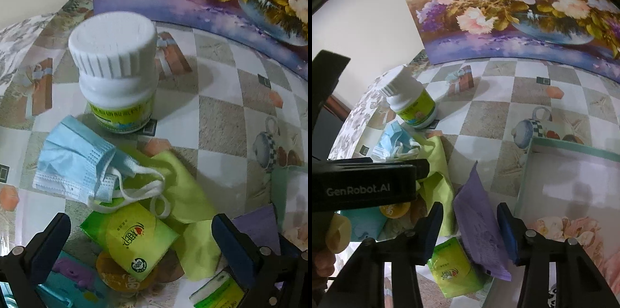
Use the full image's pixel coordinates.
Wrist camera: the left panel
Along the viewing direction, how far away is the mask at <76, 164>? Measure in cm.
12.1
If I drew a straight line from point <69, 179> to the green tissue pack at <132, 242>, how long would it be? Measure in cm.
7.1
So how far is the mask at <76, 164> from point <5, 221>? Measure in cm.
12.6
